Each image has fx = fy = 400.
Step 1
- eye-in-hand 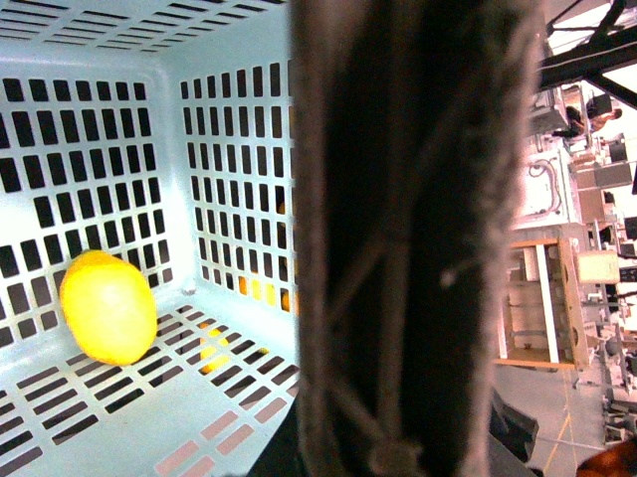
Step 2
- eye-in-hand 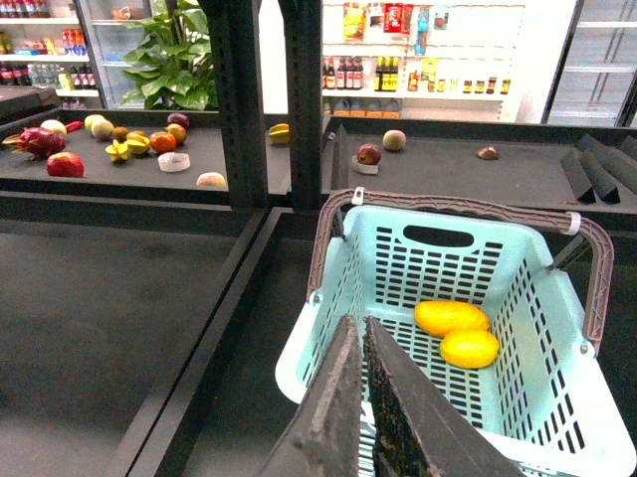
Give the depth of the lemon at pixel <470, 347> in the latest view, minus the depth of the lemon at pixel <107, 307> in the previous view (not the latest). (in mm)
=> 305 mm.
